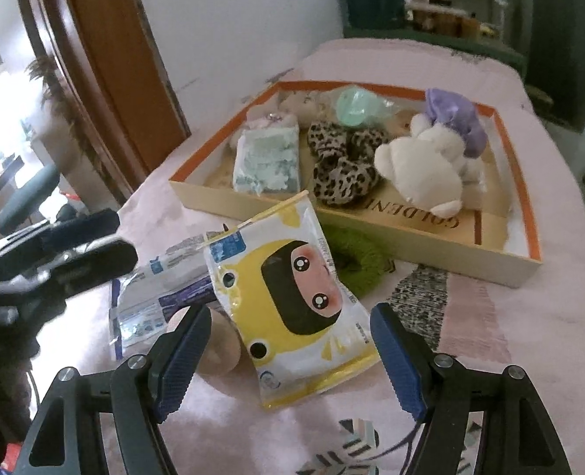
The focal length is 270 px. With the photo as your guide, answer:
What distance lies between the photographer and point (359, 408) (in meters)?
0.119

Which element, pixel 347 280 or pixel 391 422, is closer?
pixel 391 422

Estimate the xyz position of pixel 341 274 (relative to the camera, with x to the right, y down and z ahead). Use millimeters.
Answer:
(29, 22, 157)

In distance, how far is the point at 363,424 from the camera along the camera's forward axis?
113 millimetres

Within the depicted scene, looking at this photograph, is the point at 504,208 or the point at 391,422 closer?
the point at 391,422

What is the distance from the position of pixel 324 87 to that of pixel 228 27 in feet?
0.734

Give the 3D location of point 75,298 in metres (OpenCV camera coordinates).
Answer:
(-0.213, 0.061, 0.197)

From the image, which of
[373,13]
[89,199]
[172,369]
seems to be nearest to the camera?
[172,369]

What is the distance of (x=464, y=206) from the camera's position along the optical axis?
0.581ft

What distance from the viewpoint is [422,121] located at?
0.161 m

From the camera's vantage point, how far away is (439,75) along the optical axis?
14.98 inches

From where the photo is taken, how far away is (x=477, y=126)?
0.148 metres

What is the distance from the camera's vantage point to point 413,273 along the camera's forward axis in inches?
6.48

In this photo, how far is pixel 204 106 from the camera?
1.197 feet

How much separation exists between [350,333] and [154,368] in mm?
97

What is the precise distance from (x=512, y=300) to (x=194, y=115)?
16.92 inches

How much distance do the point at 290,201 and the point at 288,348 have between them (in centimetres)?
8.6
